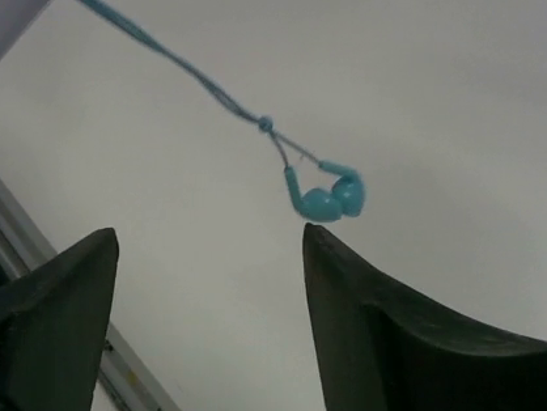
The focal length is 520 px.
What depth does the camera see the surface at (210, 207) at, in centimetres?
That's 39.6 cm.
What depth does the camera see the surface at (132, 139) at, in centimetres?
That's 45.5 cm.
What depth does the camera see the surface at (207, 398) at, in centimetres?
That's 34.1 cm.
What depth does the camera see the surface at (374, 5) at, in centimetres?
That's 41.0 cm.
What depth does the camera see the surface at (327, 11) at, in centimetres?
That's 42.7 cm.
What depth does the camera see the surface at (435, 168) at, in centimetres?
That's 34.3 cm.
